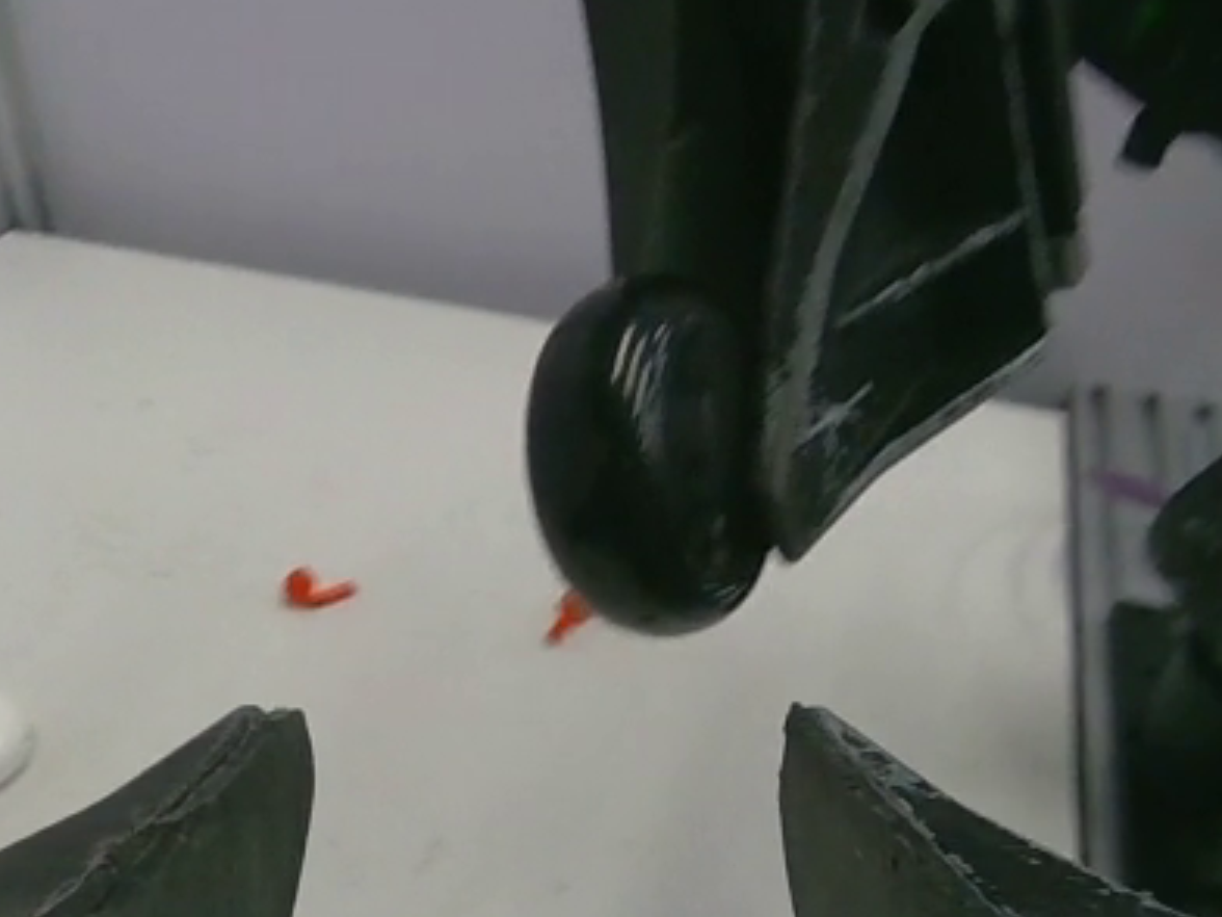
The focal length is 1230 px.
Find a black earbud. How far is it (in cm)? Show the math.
Location: (643, 397)
Opposite edges: (629, 282), (659, 633)
Size in the image = √((659 − 629)² + (633 − 282)²) = 352 px
Physical size ≈ 4.6 cm
Distance from the camera = focal length × physical size ÷ size in the image = 1230 × 4.6 ÷ 352 = 16.1 cm
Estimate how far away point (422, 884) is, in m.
0.450
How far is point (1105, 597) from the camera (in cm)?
57.9
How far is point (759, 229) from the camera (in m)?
0.210
